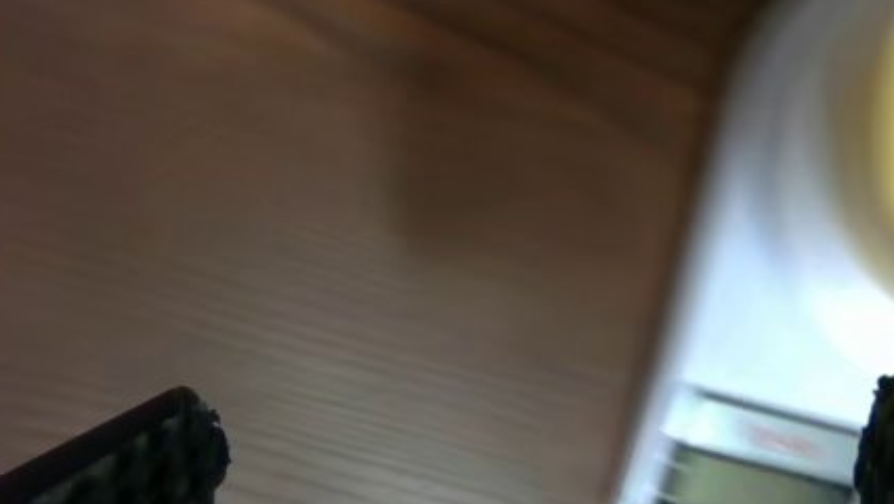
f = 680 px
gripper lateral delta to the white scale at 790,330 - 7.4cm right
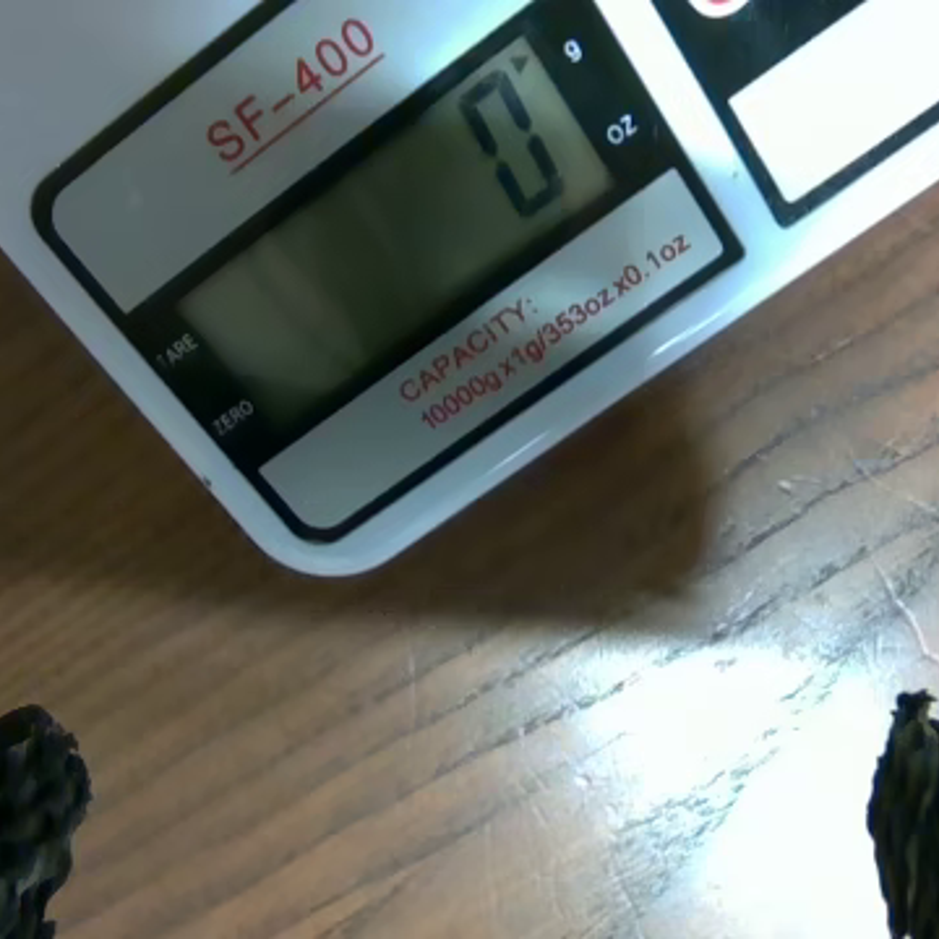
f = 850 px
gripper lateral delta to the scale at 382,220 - 1.1cm left
